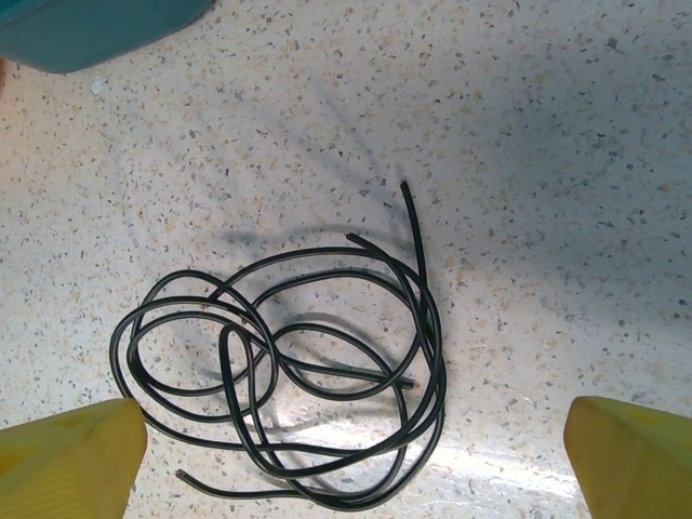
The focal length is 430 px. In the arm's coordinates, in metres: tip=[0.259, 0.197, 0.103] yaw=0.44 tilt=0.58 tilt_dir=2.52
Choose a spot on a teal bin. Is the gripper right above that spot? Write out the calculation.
Teal bin: at (58, 37)
Spot straight below the gripper: (414, 356)
Offset right in the picture: about -0.155 m
Offset up in the picture: about 0.143 m
Picture right, in the arm's axes = (cos(yaw), sin(yaw)) = (cos(0.44), sin(0.44)) = (0.905, 0.426)
Picture up, in the arm's axes = (-sin(yaw), cos(yaw)) = (-0.426, 0.905)
Move = offset right * picture right + offset up * picture up = -0.155 * (0.905, 0.426) + 0.143 * (-0.426, 0.905) = (-0.201, 0.063) m
Goal = tip + move = (0.259, 0.197) + (-0.201, 0.063) = (0.058, 0.260) m
Length of the move = sqrt((-0.201)^2 + 0.063^2) = 0.211 m
Lined up (within 0.02 m)? 0.211 >= 0.02, so no
